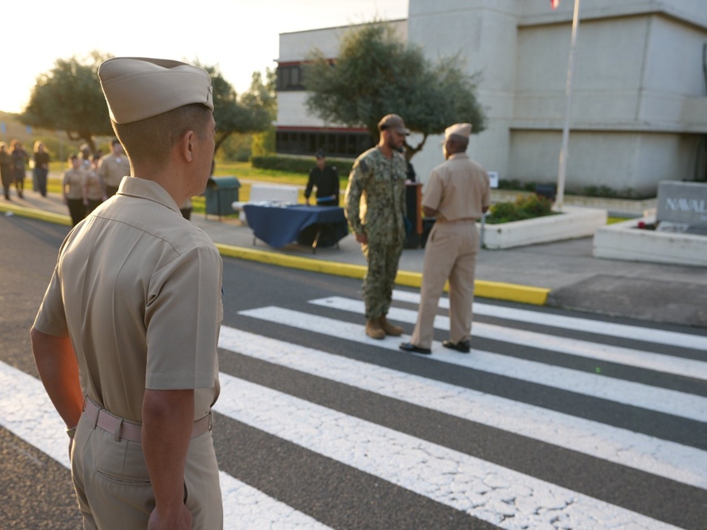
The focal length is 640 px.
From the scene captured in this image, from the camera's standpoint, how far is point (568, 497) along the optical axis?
3.63 m

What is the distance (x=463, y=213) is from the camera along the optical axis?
20.1 ft

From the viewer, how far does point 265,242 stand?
1265 cm

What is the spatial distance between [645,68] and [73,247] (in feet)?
88.4

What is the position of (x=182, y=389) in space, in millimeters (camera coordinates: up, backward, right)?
(-294, -1489, -403)

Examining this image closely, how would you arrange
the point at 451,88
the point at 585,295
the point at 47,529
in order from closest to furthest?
the point at 47,529
the point at 585,295
the point at 451,88

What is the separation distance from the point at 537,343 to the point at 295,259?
5420 millimetres

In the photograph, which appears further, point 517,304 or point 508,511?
point 517,304

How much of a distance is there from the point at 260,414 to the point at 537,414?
2.08 meters

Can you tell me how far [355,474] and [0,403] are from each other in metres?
2.81

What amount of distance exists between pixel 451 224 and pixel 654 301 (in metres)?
3.83

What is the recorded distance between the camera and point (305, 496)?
3.56m

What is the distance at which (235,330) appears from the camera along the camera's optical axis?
6.95 metres

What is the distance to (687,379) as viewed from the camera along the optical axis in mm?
5758

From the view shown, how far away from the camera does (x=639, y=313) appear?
809 centimetres

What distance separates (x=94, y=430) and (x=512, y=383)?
4356 millimetres

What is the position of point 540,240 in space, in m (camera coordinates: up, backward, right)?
(0.56, -14.43, 4.22)

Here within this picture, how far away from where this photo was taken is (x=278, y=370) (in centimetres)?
569

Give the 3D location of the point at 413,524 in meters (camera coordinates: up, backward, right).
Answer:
(-1.35, -3.32, 0.31)

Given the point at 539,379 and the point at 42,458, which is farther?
the point at 539,379

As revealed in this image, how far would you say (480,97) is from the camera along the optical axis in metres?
27.2

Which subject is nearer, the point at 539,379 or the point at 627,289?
the point at 539,379

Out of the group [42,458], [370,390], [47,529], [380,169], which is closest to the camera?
[47,529]
